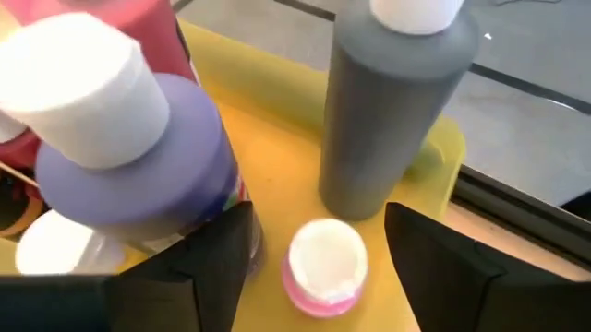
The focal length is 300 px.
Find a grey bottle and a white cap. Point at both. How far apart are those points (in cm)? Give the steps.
Grey bottle: pixel (397, 70), depth: about 9.2 cm
White cap: pixel (80, 91), depth: about 5.4 cm
Offset in the image plane: about 7.2 cm
Depth offset = 9.2 - 5.4 = 3.8 cm
Straight-line distance = sqrt(offset in the image plane^2 + depth offset^2) = sqrt(7.2^2 + 3.8^2) = 8.1 cm
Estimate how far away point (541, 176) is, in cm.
115.3
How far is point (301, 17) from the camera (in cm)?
166.6
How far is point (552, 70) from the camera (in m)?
1.435
